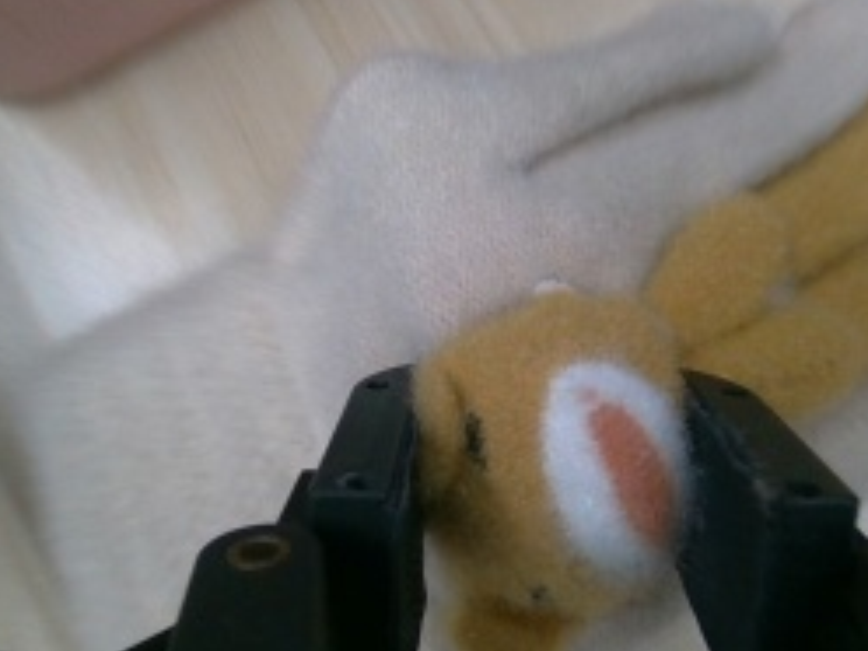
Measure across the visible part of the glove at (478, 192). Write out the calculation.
True size ≈ 17.2 cm
Endpoints: (36, 507), (741, 7)
Size in the image = sqrt((741 - 36)^2 + (507 - 7)^2) = 864 px
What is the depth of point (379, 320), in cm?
12.5
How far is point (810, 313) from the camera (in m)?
0.118
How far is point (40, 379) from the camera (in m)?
0.161
